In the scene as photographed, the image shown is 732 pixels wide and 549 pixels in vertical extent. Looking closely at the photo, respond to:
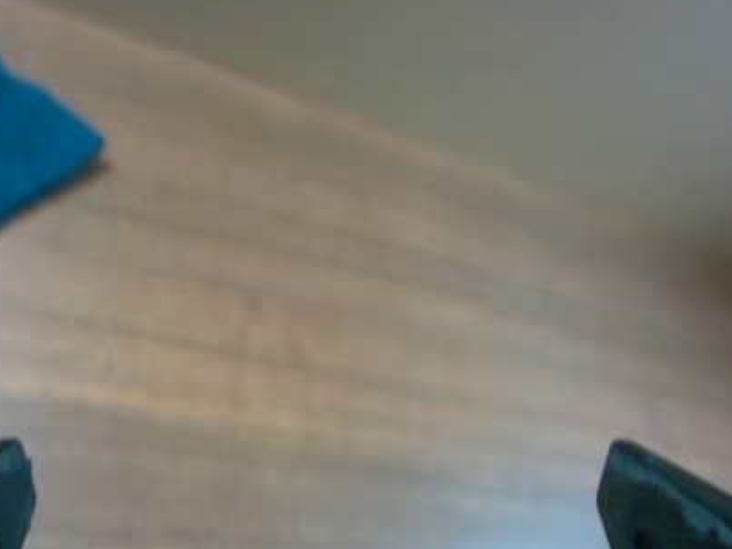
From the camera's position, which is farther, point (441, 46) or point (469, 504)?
point (441, 46)

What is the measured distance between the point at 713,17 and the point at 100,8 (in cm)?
57.8

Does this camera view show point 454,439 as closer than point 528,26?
Yes

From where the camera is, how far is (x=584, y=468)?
438mm

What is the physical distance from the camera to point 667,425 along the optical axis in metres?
0.520

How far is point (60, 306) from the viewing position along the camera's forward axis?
1.050ft

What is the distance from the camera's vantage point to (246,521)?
0.970ft

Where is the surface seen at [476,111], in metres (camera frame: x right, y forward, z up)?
(0.117, 0.636, 0.176)

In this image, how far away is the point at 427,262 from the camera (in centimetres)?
51.2

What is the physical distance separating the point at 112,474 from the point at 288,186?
0.278 meters

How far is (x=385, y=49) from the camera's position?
1.872ft

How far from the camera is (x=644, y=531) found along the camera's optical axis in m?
0.087

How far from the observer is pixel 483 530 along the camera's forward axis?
361 millimetres

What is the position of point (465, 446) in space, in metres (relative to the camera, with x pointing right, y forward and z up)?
(0.065, 0.397, -0.114)

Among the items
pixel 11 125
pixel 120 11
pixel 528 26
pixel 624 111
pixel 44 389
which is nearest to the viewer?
pixel 44 389

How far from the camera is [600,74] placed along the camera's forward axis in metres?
0.617

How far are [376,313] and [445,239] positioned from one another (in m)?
0.140

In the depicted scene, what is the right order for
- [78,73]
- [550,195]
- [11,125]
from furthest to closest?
[550,195]
[78,73]
[11,125]

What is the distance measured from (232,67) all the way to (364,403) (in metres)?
0.367

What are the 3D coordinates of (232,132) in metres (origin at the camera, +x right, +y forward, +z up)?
(-0.117, 0.503, 0.124)

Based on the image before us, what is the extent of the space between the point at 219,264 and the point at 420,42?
31.8 centimetres

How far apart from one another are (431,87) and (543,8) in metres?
0.126

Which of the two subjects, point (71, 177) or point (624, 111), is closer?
point (71, 177)
